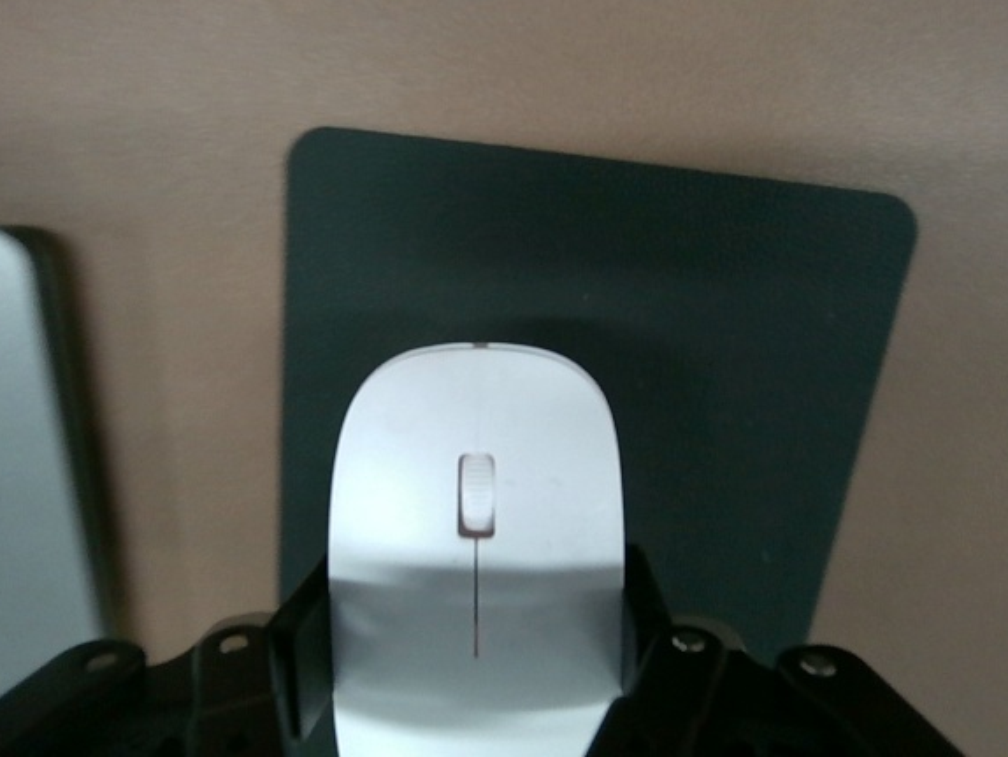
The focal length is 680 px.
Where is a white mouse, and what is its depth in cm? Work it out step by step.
Pixel: (476, 494)
Edges: (329, 549), (622, 549)
Size in the image = 622 − 329 = 293 px
True size ≈ 5.5 cm
Depth = focal length × true size ÷ size in the image = 680 × 5.5 ÷ 293 = 12.8 cm
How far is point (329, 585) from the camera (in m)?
0.138
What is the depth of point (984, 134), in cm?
17.5
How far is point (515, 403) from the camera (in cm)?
12.8
